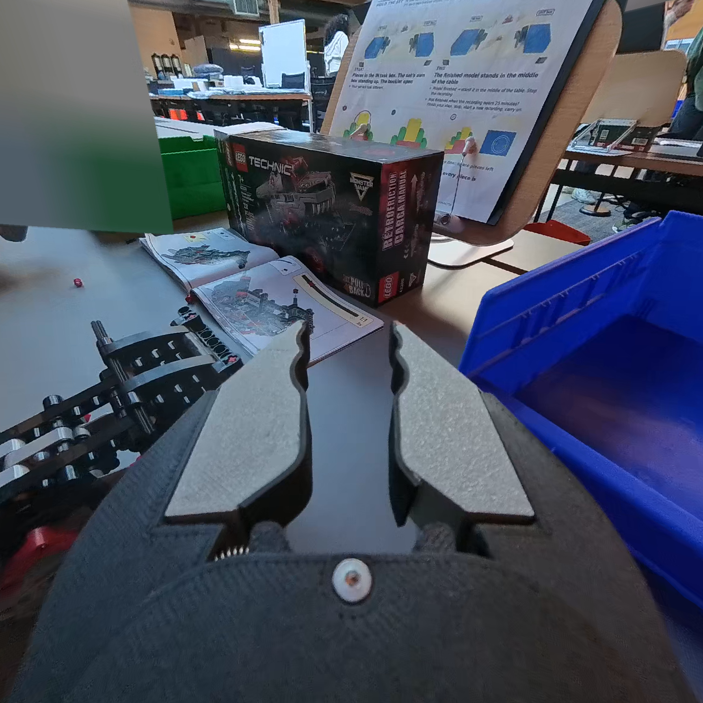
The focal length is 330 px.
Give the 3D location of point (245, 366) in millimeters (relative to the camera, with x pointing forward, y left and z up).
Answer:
(103, 34, -5)

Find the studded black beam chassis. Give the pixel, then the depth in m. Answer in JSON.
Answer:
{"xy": [87, 409], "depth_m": 0.153}

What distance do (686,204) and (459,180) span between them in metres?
1.435

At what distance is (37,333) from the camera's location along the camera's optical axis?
1.052 feet

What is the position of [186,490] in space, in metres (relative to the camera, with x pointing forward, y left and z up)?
(0.066, 0.034, -0.028)

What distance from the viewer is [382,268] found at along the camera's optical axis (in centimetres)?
33.8

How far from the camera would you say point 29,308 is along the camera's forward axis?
13.96 inches

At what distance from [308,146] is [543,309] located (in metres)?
0.281

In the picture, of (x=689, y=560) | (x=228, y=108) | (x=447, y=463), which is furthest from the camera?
(x=228, y=108)

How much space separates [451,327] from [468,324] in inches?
0.78

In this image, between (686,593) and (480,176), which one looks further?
(480,176)

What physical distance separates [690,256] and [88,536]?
451mm

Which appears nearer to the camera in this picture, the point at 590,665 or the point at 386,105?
the point at 590,665

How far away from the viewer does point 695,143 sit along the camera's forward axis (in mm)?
1449

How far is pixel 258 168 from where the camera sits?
1.324 feet

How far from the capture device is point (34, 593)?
130mm

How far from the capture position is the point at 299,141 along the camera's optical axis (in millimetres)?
367

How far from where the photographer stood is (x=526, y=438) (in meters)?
0.079
